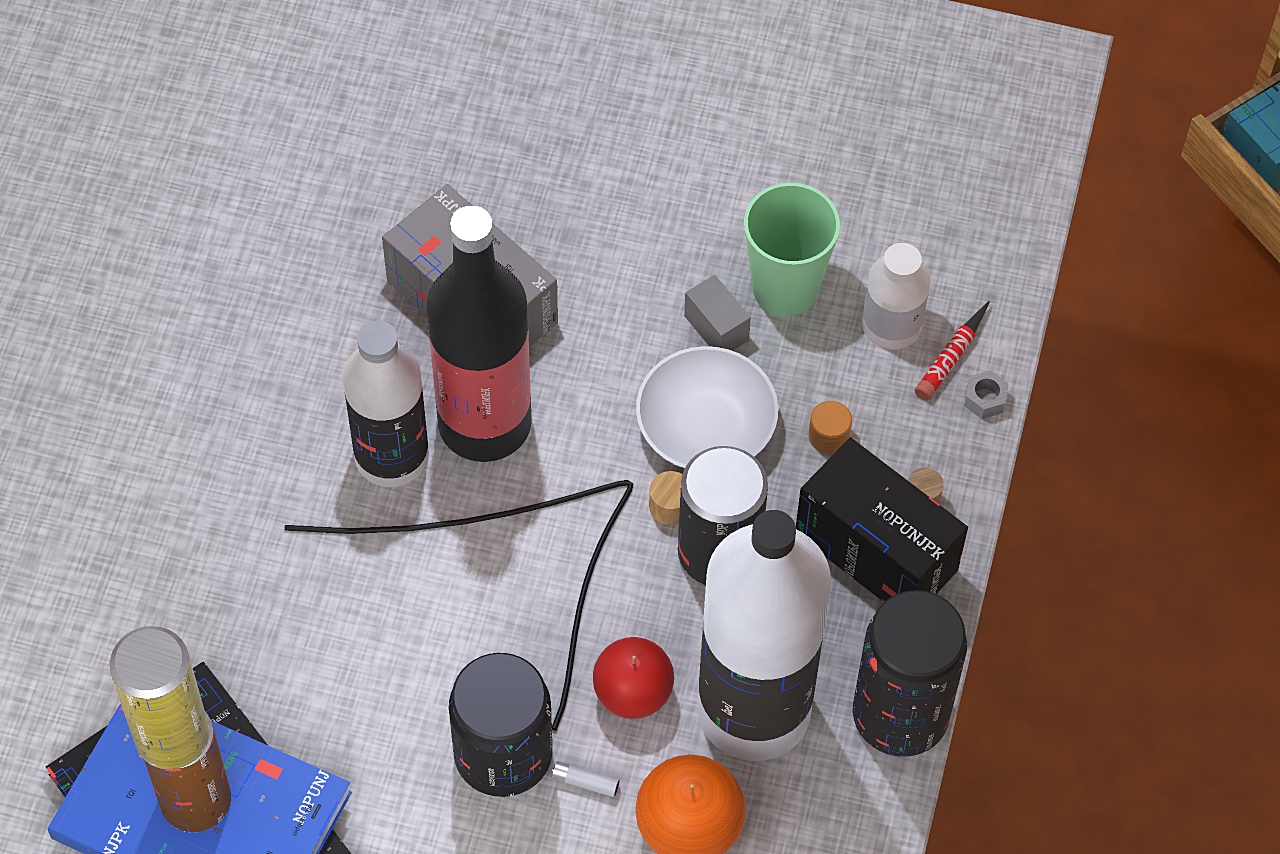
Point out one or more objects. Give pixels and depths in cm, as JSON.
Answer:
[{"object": "bottle", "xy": [762, 638], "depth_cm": 220.4}, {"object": "battery", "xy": [585, 778], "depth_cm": 238.1}]

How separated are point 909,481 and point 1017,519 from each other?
2.964 feet

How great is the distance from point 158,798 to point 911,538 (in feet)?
1.968

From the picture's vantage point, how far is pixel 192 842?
2.329 metres

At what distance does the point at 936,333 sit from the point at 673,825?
20.12 inches

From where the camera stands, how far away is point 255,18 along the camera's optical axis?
2725 mm

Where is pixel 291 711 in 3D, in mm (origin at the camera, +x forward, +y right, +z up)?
(2419, -268, -219)

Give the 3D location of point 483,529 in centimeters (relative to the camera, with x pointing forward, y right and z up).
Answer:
(249.4, -12.4, -8.1)

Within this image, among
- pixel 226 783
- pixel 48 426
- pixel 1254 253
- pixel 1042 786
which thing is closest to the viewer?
pixel 226 783

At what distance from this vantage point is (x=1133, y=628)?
3308mm

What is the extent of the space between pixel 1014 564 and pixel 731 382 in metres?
0.875

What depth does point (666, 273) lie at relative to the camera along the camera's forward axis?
2608 mm

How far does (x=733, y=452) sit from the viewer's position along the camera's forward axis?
239.2cm

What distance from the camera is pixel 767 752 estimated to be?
94.15 inches

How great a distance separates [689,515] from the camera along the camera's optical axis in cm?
238.6

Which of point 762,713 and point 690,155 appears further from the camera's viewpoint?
point 690,155

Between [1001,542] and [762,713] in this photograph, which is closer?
[762,713]

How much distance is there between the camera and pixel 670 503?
8.122 ft
